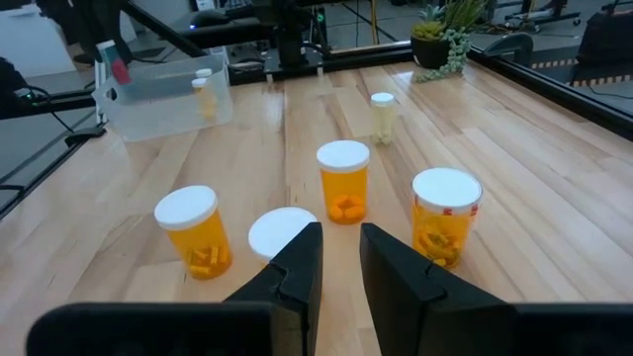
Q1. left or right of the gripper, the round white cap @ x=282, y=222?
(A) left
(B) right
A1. (A) left

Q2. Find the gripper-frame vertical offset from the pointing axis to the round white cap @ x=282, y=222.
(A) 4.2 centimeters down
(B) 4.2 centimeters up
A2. (A) 4.2 centimeters down

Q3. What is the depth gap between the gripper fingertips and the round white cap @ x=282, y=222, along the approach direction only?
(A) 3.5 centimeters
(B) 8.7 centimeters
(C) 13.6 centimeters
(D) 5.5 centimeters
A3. (B) 8.7 centimeters

